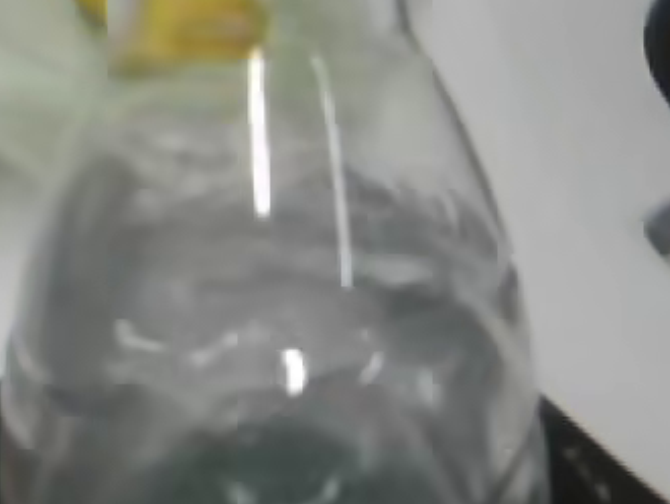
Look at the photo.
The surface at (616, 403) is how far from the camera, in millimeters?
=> Depth: 303 millimeters.
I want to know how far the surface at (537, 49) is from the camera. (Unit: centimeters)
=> I'd estimate 34.0 centimeters.
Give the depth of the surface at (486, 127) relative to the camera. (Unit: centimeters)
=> It's roughly 32.6 centimeters from the lens.
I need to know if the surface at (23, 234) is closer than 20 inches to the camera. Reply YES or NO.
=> YES.
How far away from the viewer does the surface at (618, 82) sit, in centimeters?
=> That's 34.1 centimeters.
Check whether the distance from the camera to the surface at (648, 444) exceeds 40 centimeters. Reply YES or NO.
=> NO.
